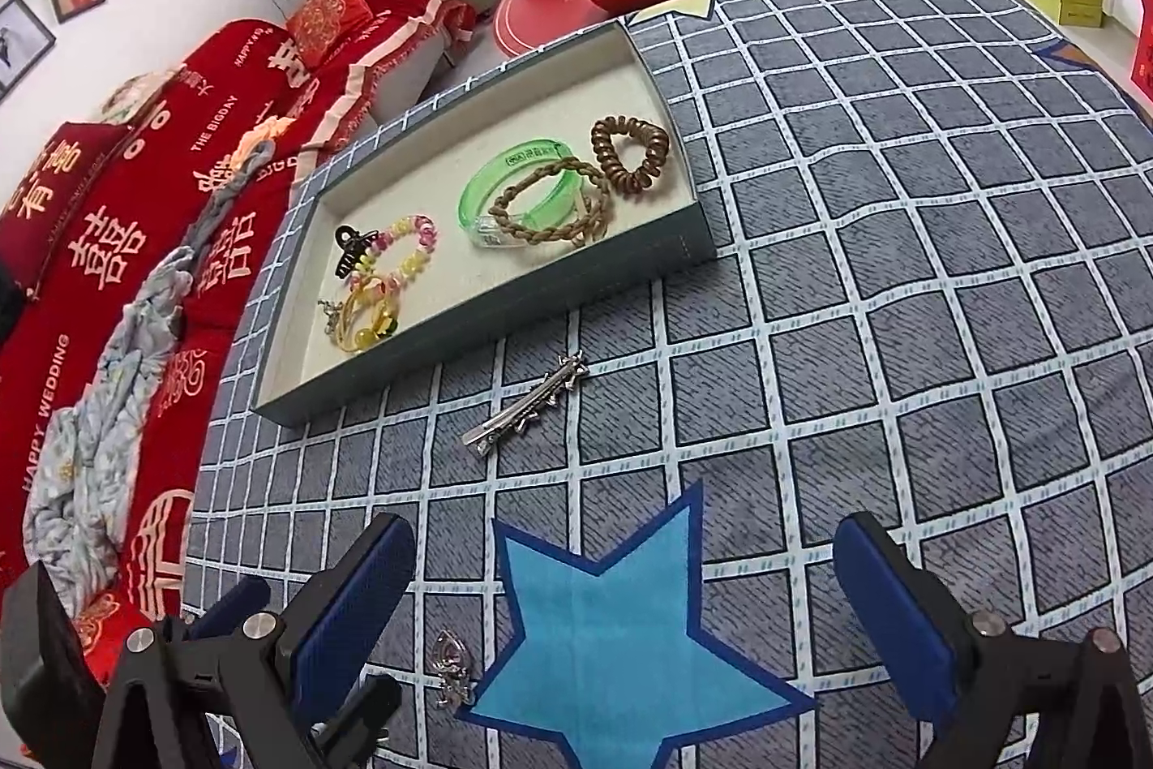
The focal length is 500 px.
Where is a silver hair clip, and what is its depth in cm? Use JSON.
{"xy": [527, 413], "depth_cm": 20.6}
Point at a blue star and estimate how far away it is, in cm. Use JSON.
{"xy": [628, 659], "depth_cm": 15.3}
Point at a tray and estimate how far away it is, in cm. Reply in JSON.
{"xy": [685, 245], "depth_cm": 19.6}
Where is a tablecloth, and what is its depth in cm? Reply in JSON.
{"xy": [920, 277], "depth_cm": 16.5}
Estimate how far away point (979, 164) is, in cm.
17.4
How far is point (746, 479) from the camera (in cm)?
16.5
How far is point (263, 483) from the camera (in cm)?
27.4
